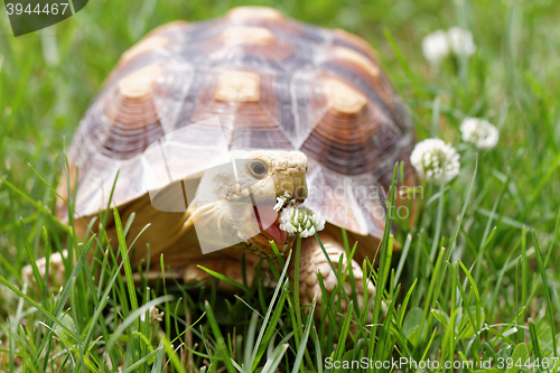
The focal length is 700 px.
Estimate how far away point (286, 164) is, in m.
0.254
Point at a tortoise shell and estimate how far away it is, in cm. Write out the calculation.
Pixel: (250, 111)
Endpoints: (92, 108), (408, 118)
Size in pixels = √((408 - 92)² + (118 - 108)²) = 316 px
True size ≈ 15.2 cm
Depth = focal length × true size / size in pixels = 700 × 15.2 / 316 = 33.7 cm
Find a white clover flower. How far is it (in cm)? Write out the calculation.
Pixel: (300, 221)
Endpoints: (279, 218), (324, 225)
Size in pixels = √((324 - 279)² + (225 - 218)²) = 46 px
True size ≈ 1.6 cm
Depth = focal length × true size / size in pixels = 700 × 1.6 / 46 = 24.3 cm
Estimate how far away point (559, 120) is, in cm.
41.7
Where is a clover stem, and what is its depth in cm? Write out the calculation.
Pixel: (297, 281)
Endpoints: (297, 233), (300, 334)
Size in pixels = √((300 - 297)² + (334 - 233)²) = 101 px
True size ≈ 3.6 cm
Depth = focal length × true size / size in pixels = 700 × 3.6 / 101 = 25.0 cm
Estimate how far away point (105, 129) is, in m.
0.341
